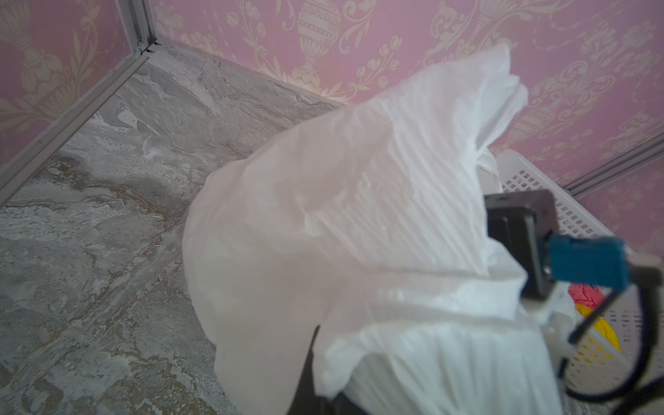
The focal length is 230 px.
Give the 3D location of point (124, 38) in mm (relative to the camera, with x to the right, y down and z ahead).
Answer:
(-383, -287, 435)

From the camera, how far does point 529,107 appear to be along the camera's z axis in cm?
54.8

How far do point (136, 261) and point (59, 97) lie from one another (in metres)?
0.29

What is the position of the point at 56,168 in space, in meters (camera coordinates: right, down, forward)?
(-0.315, -0.037, 0.268)

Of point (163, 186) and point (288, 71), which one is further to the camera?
point (288, 71)

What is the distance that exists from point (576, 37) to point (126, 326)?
798 millimetres

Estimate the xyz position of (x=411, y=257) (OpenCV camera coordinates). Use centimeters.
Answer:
(2.2, 1.4, 6.2)

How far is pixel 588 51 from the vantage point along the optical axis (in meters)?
0.45

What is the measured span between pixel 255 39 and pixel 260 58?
0.03 m

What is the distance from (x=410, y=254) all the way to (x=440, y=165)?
2.4 cm

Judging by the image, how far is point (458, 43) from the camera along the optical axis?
454 millimetres

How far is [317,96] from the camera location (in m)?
0.53

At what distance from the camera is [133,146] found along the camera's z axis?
1.031ft

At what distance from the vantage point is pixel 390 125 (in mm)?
71

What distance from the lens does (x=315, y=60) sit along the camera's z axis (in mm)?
494

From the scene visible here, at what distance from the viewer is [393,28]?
0.44 metres

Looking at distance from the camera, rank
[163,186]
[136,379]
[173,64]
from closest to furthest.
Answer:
1. [136,379]
2. [163,186]
3. [173,64]

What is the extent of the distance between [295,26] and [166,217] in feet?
1.30

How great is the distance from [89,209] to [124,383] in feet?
0.57

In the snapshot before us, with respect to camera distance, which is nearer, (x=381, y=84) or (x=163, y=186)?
(x=163, y=186)

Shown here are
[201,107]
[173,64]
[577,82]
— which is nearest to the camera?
[201,107]

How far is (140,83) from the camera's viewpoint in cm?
37.3

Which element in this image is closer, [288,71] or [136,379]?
[136,379]
